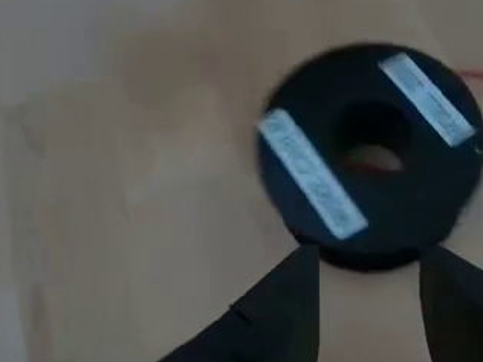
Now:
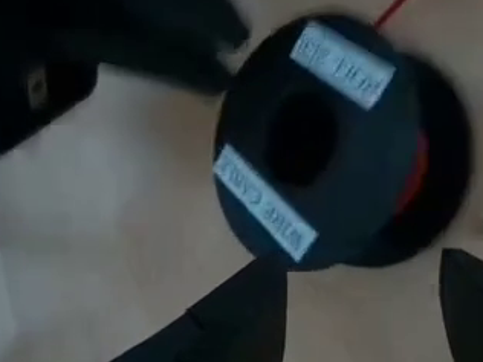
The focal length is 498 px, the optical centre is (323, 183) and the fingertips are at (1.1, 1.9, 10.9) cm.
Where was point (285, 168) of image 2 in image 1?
[342, 155]
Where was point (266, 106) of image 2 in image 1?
[343, 97]
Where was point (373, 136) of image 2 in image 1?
[446, 169]
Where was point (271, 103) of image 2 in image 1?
[350, 96]
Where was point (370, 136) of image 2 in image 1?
[442, 167]
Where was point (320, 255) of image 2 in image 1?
[364, 242]
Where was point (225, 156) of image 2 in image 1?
[280, 119]
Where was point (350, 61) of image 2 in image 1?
[441, 103]
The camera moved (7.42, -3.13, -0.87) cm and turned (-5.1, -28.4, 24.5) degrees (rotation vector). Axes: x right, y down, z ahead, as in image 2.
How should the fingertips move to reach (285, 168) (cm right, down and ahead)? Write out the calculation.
Same point in image 1: (342, 155)
Lens distortion: small
Corrected for the turn = (342, 155) rotated by (5.1, 28.4, -24.5) degrees = (583, 38)
Shift in x = 583 - 285 = 298 px
Pixels from centre = 583 - 323 = 260 px
Depth = (focal length × move right - pixels from centre × move ahead) / shift = (498 × 7.42 - 260 × (-0.87)) / 298 = (3695.16 - (-226.2)) / 298 = 3921.36 / 298 = 13.2 cm
Right of the camera = (x - centre x) × depth / focal length = (285 - 323) × 13.2 / 498 = -1.0 cm
Down from the camera = (y - centre y) × depth / focal length = (168 - 183) × 13.2 / 498 = -0.4 cm
From the fingertips = (right, down, depth) - fingertips = (-1.0, -0.4, 13.2) - (1.1, 1.9, 10.9) = (-2.1, -2.3, 2.3) cm
If I closed now, would that point be between the fingertips? no
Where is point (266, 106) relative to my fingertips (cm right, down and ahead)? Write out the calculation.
Same point in image 1: (343, 97)
Lens distortion: small
Corrected for the turn = (343, 97) rotated by (5.1, 28.4, -24.5) degrees = (555, -23)
Shift in x = 555 - 266 = 289 px
Pixels from centre = 555 - 323 = 232 px
Depth = (focal length × move right - pixels from centre × move ahead) / shift = (498 × 7.42 - 232 × (-0.87)) / 289 = (3695.16 - (-201.84)) / 289 = 3897 / 289 = 13.5 cm
Right of the camera = (x - centre x) × depth / focal length = (266 - 323) × 13.5 / 498 = -1.5 cm
Down from the camera = (y - centre y) × depth / focal length = (106 - 183) × 13.5 / 498 = -2.1 cm
From the fingertips = (right, down, depth) - fingertips = (-1.5, -2.1, 13.5) - (1.1, 1.9, 10.9) = (-2.6, -4.0, 2.6) cm
If I closed now, would that point be between the fingertips? no
